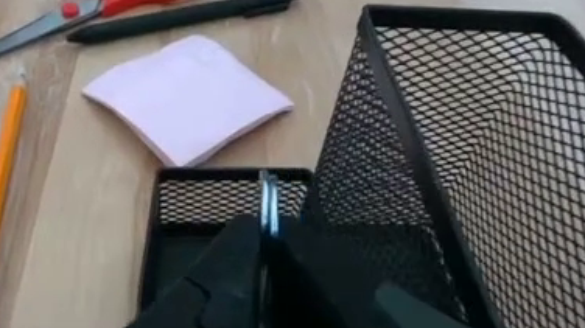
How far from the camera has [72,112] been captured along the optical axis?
22.1 cm

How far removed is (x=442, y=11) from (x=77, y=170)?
5.89 inches

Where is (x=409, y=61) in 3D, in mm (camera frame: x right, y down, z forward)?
(32, -29, 145)

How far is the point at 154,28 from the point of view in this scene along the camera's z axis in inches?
10.63

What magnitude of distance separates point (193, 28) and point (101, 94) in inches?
3.09

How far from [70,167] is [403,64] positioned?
5.45 inches

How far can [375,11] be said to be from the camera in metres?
0.128

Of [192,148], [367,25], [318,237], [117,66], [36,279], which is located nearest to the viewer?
[318,237]

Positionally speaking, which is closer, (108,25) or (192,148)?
(192,148)

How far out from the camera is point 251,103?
23.7 cm

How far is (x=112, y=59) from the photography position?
0.822 ft

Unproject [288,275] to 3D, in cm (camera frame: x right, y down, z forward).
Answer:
(-0.1, 1.9, 8.9)

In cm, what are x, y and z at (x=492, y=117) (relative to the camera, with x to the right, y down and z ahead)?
(5.9, -1.4, 16.2)

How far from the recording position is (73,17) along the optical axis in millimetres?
261

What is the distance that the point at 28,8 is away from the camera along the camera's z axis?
0.879 ft

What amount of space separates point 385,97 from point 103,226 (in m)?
0.122

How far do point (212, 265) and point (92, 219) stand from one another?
0.411 ft

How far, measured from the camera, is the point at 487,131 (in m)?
0.165

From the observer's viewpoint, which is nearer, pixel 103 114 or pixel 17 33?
pixel 103 114

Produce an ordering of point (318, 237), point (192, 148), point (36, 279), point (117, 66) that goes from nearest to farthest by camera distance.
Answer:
point (318, 237), point (36, 279), point (192, 148), point (117, 66)

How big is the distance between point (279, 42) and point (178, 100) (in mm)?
81

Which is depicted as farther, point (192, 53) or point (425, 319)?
point (192, 53)

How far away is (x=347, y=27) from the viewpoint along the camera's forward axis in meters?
0.308
